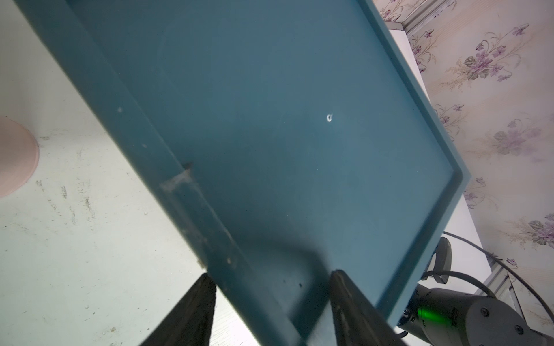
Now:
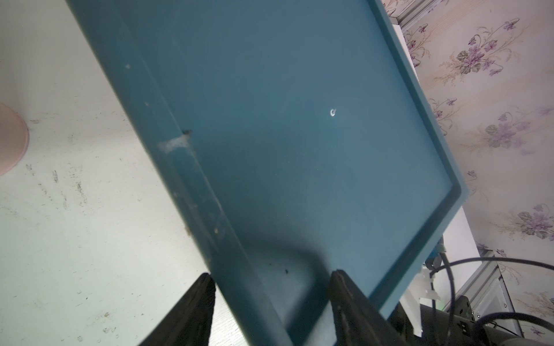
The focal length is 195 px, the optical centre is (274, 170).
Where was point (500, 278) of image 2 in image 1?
[511, 288]
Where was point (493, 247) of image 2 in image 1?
[503, 256]
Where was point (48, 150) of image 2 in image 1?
[57, 165]
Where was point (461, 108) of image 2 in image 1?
[468, 114]
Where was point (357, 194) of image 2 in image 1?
[365, 222]
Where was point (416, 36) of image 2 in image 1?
[422, 41]
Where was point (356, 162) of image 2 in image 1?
[364, 188]
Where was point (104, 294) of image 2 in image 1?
[111, 309]
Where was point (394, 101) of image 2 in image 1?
[402, 122]
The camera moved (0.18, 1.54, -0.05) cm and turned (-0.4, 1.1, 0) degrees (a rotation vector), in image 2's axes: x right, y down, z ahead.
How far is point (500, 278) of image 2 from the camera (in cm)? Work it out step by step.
In image 1: (511, 288)
Lens distortion: small, but non-square pixels can throw off triangulation
Depth by eye ~ 55.4 cm
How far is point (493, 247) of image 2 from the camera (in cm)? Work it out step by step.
In image 1: (503, 256)
Lens distortion: small
Without the rotation = (503, 256) rotated by (0.4, -1.1, 0) degrees = (494, 253)
Shift in y = 253 - 247 = 6 px, too small to triangulate
Depth by eye ~ 57.3 cm
